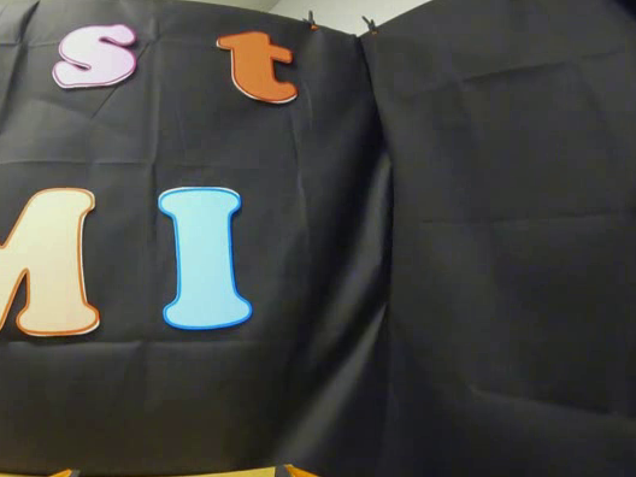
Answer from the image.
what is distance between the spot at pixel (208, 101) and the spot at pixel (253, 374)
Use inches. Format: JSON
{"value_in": 27.2}
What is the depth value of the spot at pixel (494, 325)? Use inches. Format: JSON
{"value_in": 28.7}
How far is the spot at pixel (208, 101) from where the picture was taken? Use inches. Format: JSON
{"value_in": 32.6}
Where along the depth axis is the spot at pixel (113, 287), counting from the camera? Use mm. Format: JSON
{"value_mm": 622}
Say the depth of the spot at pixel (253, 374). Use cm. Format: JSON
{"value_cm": 72.2}
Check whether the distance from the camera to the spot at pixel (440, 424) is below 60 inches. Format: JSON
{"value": true}
